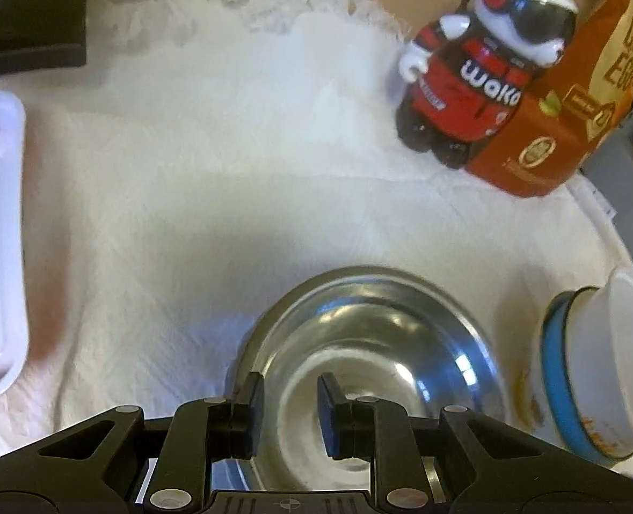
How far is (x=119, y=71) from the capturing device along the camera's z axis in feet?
0.862

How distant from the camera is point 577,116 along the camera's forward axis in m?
0.325

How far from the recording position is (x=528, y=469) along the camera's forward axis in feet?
0.202

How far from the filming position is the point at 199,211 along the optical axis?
0.918ft

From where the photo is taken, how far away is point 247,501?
2.25 inches

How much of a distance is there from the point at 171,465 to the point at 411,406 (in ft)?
0.719

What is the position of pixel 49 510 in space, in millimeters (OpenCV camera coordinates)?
(-43, 41, 44)

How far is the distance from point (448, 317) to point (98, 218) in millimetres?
238

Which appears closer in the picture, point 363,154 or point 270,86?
point 270,86

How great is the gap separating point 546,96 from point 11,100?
0.440 metres

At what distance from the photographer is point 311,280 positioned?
0.719ft

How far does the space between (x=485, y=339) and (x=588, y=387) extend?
0.080 metres

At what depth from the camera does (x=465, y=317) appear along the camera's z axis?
240 millimetres

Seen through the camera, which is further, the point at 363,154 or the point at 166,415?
the point at 363,154

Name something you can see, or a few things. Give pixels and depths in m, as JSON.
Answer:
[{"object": "steel bowl", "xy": [372, 338], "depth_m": 0.258}]

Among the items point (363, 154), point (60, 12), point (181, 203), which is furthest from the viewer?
point (363, 154)

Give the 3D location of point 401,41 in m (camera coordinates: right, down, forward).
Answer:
(0.090, -0.223, 0.365)

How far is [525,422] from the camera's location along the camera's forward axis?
0.257 m
